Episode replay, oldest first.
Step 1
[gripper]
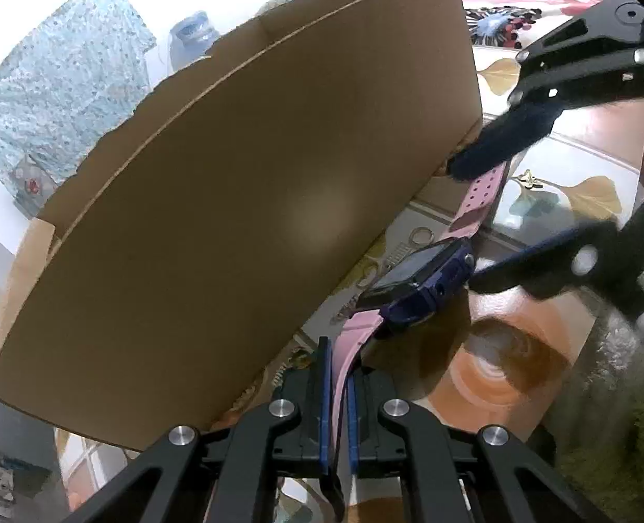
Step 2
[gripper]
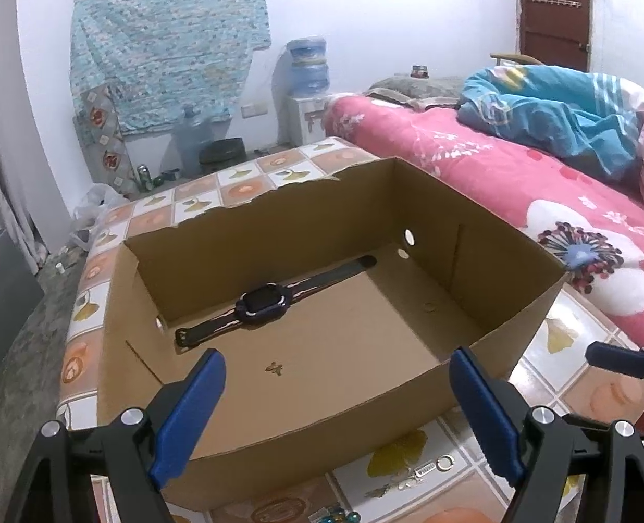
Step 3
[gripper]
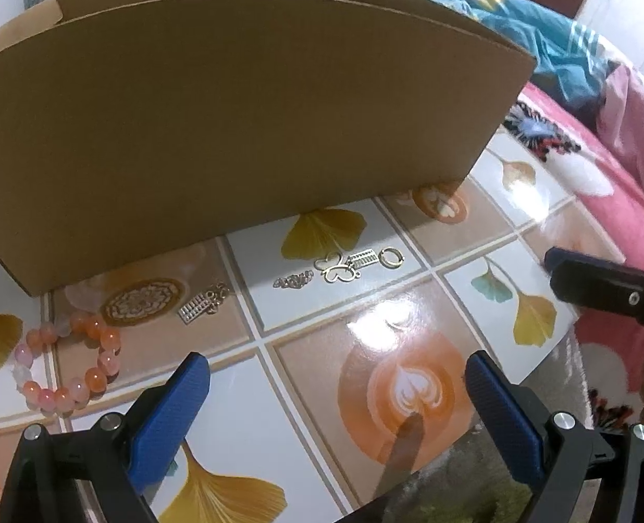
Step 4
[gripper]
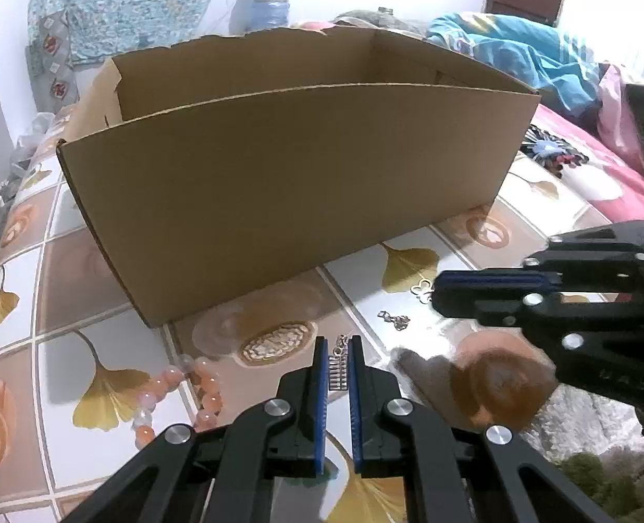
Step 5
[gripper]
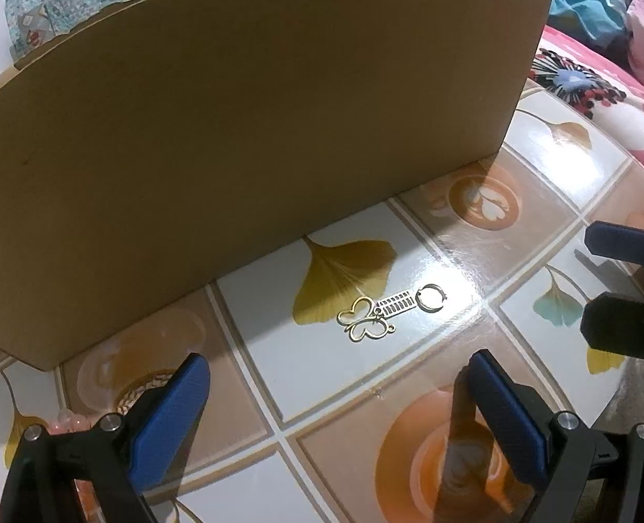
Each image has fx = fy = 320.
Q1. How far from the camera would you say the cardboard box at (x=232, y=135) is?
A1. 8.4 cm

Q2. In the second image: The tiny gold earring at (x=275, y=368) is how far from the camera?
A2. 27.0 cm

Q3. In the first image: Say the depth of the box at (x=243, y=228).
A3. 11.4 cm

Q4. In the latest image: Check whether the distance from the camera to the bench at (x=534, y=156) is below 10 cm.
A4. no

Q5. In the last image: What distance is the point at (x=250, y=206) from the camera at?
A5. 11.2 cm

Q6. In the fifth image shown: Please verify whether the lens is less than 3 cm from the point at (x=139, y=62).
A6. no

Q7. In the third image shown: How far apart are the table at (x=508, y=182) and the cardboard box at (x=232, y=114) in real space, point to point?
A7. 22.5 cm

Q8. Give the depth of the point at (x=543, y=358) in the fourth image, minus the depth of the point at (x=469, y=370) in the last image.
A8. 5.6 cm

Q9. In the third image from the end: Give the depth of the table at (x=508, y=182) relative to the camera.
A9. 22.9 cm

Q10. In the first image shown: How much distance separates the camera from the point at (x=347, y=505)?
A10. 10.4 cm

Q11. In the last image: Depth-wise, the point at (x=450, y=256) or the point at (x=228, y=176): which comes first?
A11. the point at (x=228, y=176)

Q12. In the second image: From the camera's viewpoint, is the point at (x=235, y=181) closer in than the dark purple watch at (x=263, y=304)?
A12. no

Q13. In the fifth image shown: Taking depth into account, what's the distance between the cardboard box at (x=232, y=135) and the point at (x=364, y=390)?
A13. 9.6 cm

